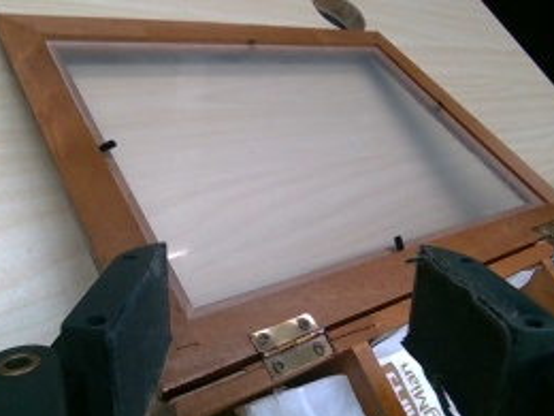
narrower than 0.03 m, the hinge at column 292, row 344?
yep
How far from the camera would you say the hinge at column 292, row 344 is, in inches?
5.6
